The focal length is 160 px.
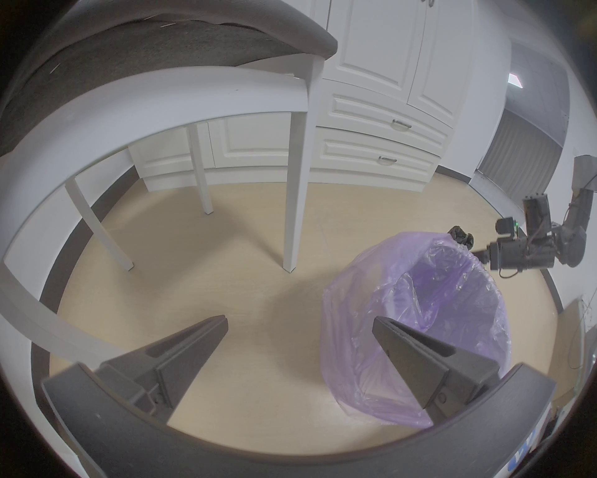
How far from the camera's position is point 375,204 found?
2.263ft

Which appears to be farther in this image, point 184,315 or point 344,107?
point 344,107

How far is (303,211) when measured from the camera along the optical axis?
0.285 metres

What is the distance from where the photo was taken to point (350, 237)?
524 millimetres

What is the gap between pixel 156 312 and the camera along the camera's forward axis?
287 millimetres

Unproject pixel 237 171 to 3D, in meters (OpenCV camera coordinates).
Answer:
(-0.264, -0.303, 0.649)

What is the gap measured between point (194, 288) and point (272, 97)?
412 millimetres

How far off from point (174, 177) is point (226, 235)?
45.3 centimetres

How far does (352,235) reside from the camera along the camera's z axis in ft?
1.751

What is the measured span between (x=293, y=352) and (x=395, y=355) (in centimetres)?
28.2

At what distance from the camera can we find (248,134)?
0.537 m

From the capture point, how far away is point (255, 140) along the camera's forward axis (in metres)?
0.559

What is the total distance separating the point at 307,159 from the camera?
21.1 cm

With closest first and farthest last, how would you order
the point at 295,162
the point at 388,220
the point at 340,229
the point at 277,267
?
the point at 295,162 < the point at 277,267 < the point at 340,229 < the point at 388,220

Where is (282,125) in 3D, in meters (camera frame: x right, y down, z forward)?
(-0.059, -0.434, 0.529)

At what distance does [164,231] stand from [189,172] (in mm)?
305

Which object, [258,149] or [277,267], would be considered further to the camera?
[258,149]

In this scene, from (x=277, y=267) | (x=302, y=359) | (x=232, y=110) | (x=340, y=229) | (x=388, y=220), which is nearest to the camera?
(x=232, y=110)

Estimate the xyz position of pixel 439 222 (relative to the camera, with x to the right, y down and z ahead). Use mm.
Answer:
(741, -93, 669)

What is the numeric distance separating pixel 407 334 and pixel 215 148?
741 millimetres

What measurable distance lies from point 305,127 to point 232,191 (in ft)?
1.835

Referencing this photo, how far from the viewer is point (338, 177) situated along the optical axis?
75.2cm
